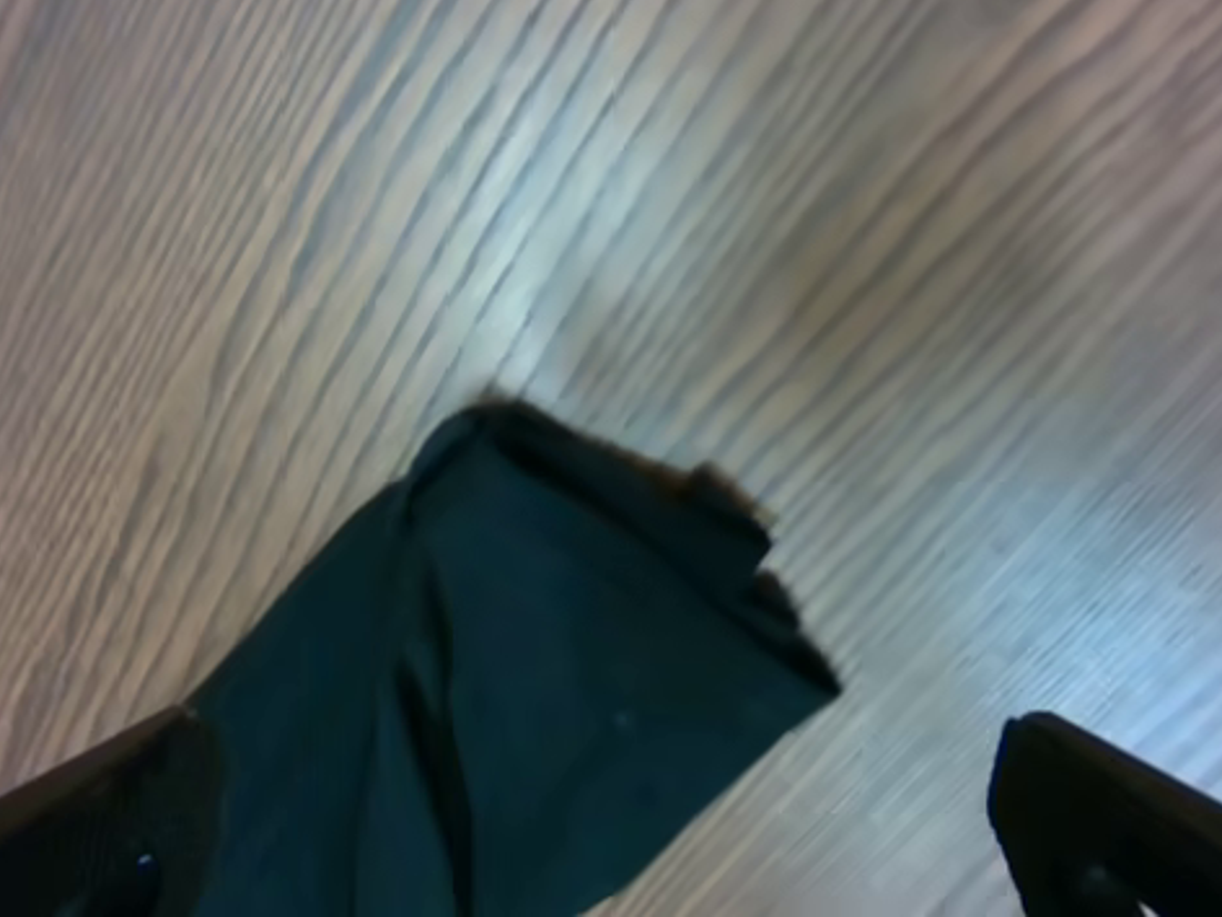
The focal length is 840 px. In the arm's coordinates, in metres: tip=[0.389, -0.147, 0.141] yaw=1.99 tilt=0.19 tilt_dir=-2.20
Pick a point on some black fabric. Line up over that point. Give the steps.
Black fabric: pixel (529, 667)
Going straight down, the gripper lands at: (659, 434)
Gap right in the image ≈ -0.037 m
Gap up in the image ≈ -0.070 m
Image right, in the arm's axes = (cos(yaw), sin(yaw)) = (cos(1.99), sin(1.99)) = (-0.407, 0.913)
Image up, in the arm's axes = (-sin(yaw), cos(yaw)) = (-0.913, -0.407)
Move = gap right * image right + gap up * image up = -0.037 * (-0.407, 0.913) + (-0.070) * (-0.913, -0.407) = (0.079, -0.005) m
Target = tip + move = (0.389, -0.147) + (0.079, -0.005) = (0.468, -0.152) m
Length of the move = sqrt(0.079^2 + (-0.005)^2) = 0.079 m
Lined up already (within 0.02 m)? 0.079 >= 0.02, so no
